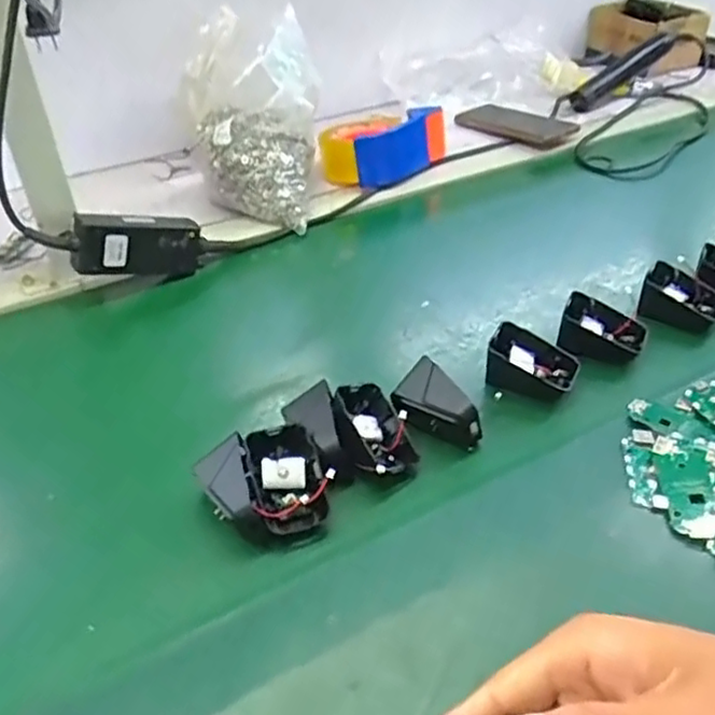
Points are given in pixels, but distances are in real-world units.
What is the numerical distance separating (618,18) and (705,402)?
0.855 metres

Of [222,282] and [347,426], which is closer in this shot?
[347,426]

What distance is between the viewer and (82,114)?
949mm

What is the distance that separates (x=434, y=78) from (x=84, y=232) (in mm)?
629

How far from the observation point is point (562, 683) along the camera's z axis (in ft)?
0.817

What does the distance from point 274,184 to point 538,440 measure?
0.411 meters

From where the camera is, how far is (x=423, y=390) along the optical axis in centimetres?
49.9

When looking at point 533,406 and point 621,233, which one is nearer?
point 533,406

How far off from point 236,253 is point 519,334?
0.327 meters

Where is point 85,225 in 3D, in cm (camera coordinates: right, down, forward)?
(-24.2, -11.8, 61.9)

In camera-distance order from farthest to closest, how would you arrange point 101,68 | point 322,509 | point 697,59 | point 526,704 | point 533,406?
point 697,59 > point 101,68 > point 533,406 > point 322,509 > point 526,704

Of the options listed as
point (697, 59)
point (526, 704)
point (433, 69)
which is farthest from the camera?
point (697, 59)

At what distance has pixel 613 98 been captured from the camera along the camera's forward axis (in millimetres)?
1067

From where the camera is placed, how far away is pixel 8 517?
66.9 centimetres

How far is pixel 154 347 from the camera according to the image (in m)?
0.696

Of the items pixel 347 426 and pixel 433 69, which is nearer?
pixel 347 426

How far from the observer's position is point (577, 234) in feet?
3.200

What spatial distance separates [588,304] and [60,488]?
524 mm

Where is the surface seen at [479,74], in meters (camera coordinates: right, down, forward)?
(0.186, -0.429, 1.054)

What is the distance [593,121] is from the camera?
3.311ft

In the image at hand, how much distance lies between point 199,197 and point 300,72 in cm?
21.5

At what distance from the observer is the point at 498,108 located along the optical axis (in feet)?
3.325

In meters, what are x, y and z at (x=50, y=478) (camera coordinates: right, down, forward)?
(-0.300, 0.118, 0.677)
